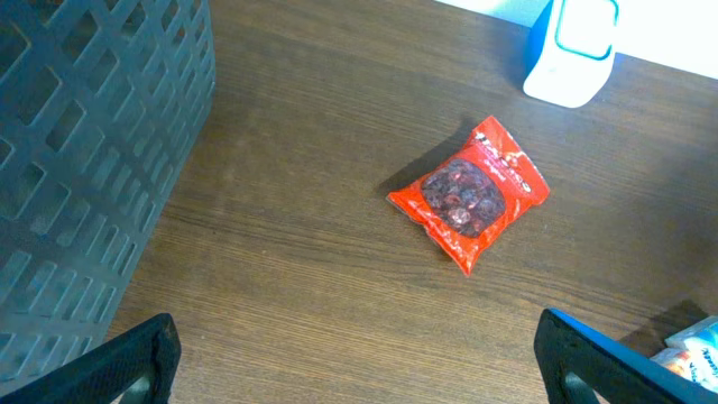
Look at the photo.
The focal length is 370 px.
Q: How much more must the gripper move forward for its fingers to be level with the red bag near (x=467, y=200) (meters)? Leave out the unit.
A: 0.27
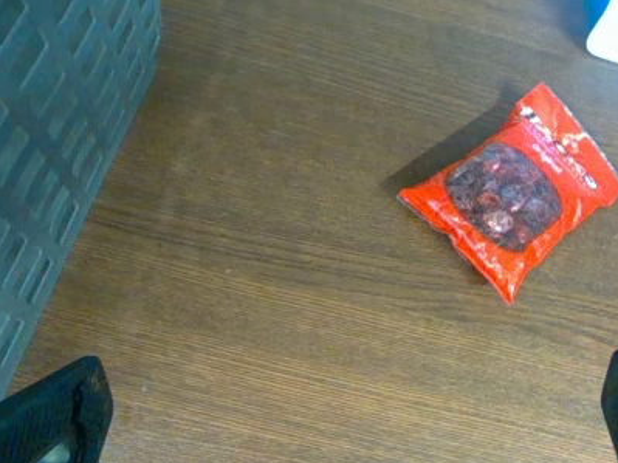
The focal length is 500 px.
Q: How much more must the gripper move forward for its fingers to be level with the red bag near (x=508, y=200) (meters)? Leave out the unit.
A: 0.27
